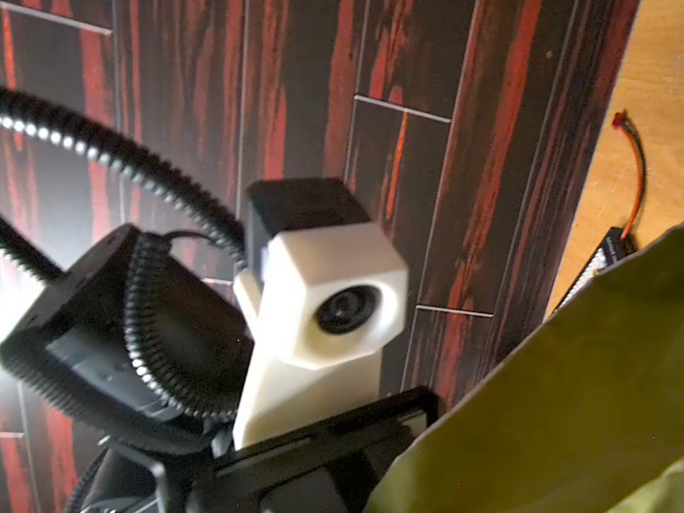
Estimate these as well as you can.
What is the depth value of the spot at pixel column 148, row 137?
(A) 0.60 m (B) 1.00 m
A
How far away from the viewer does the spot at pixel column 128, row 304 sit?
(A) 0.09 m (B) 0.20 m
B
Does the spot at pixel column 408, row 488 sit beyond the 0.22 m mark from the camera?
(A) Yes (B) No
B
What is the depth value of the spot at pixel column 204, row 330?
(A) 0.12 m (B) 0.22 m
B
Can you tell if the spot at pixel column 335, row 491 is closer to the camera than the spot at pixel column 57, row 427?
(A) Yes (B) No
A
